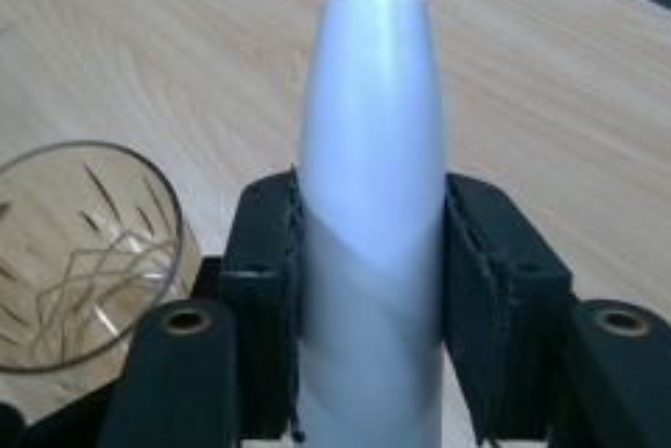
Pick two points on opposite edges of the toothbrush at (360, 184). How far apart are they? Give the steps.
True size ≈ 2.2 cm
Edges: (300, 183), (442, 186)
Size in the image = √((442 - 300)² + (186 - 183)²) = 142 px
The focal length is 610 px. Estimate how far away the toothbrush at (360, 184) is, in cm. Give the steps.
Distance = focal length · true size / size in the image = 610 · 2.2 / 142 = 9.5 cm
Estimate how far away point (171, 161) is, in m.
0.313
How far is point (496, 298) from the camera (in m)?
0.076
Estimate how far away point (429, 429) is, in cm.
9.7
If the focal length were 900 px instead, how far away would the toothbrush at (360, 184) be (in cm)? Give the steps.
Distance = focal length · true size / size in the image = 900 · 2.2 / 142 = 13.9 cm
